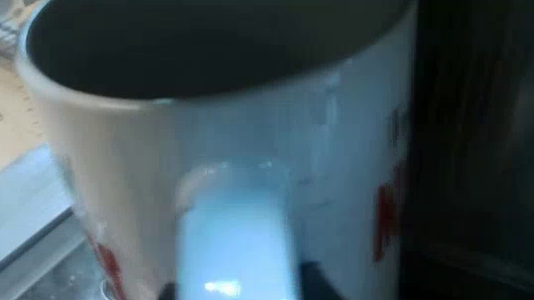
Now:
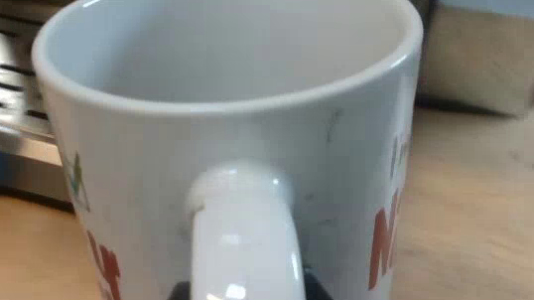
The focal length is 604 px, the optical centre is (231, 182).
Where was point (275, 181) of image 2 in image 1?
moved
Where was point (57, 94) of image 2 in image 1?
moved
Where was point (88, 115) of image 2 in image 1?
moved
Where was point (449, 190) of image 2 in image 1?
out of view
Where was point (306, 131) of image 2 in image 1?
moved
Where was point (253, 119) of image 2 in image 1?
moved
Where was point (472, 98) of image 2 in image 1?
out of view
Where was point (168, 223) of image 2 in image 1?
moved
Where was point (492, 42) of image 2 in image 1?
out of view
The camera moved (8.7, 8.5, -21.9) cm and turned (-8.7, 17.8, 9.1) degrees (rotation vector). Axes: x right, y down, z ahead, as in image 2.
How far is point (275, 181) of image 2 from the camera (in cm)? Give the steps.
Match in image 1: it moved, so can't triangulate
Depth by eye ≈ 10.7 cm
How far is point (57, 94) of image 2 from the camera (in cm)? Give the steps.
Match in image 1: it moved, so can't triangulate
Depth by eye ≈ 11.9 cm
